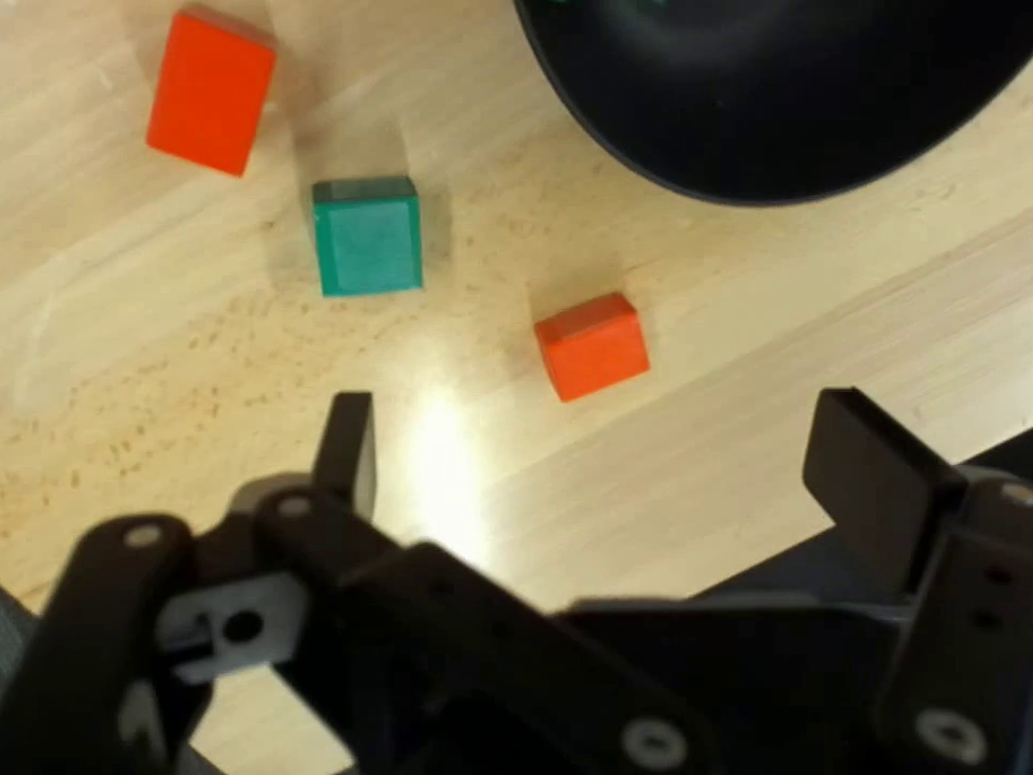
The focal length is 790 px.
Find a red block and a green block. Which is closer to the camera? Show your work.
Red block: at (216, 62), depth ≈ 21.0 cm
Green block: at (364, 208), depth ≈ 24.9 cm
Depths: 21.0 < 24.9
Answer: red block
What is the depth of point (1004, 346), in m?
0.365
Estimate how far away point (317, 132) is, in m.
0.260
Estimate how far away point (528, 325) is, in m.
0.310
